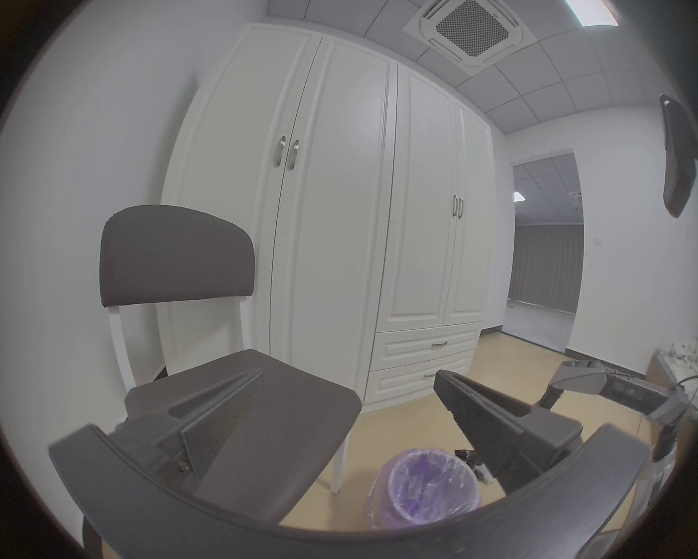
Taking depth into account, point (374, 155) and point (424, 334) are 0.807 m apart.
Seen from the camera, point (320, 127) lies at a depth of 0.549 m.
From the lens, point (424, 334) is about 0.841 m away.
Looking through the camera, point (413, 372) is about 0.855 m away.
